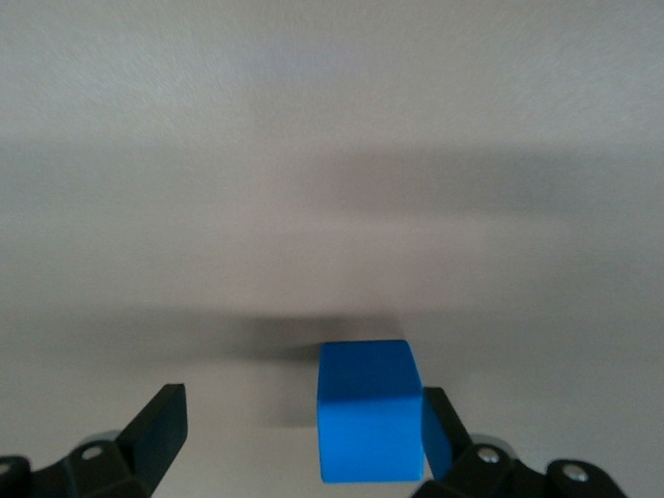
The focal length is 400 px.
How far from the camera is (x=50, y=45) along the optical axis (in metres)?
0.17

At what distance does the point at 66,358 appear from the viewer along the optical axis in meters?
0.22

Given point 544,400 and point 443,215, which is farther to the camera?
point 544,400

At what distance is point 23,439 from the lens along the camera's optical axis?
241 mm

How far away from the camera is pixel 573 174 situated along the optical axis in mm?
190

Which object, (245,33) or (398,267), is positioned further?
(398,267)

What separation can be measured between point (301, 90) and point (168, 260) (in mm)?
107

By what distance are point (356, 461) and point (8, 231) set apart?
0.669 feet

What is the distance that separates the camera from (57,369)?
22.5 cm

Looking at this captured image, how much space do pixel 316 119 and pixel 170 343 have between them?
143mm

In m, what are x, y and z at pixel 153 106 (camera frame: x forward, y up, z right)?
(0.181, 0.065, -0.082)

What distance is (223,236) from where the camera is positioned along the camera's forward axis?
200 mm

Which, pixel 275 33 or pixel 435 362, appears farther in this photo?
pixel 435 362

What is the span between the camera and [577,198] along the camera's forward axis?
0.19m

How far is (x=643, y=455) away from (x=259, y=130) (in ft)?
0.96

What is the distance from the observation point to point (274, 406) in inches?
9.16

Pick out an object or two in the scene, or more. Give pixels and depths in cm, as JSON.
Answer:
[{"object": "blue cube", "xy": [368, 411], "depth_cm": 17.5}]

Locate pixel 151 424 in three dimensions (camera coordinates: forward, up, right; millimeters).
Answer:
(122, -53, -56)
